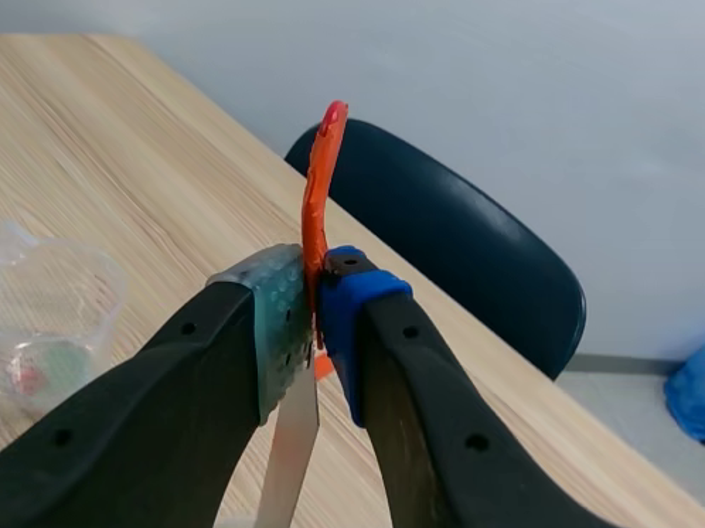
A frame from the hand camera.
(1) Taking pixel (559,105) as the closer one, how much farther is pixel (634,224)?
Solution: 244 mm.
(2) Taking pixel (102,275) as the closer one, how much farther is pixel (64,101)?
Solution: 282 mm.
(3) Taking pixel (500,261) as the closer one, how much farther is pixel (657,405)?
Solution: 1098 mm.
